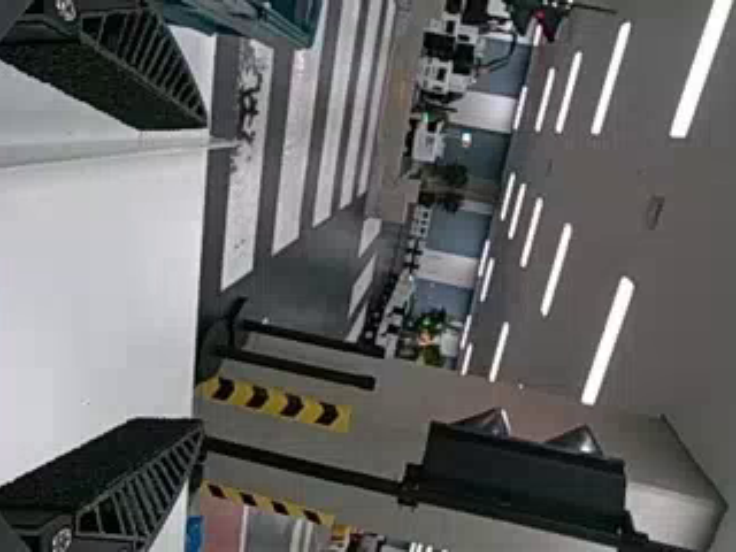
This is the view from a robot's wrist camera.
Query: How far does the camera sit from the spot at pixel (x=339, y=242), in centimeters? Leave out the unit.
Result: 557.8
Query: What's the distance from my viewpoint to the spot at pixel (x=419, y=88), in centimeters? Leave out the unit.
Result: 899.9
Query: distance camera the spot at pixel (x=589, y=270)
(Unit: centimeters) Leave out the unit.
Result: 510.2
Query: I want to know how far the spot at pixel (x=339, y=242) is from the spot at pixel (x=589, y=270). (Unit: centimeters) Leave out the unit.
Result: 269.9
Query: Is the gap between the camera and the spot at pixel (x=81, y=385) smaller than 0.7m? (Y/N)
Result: Y.
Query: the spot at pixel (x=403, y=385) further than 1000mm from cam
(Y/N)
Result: Y.
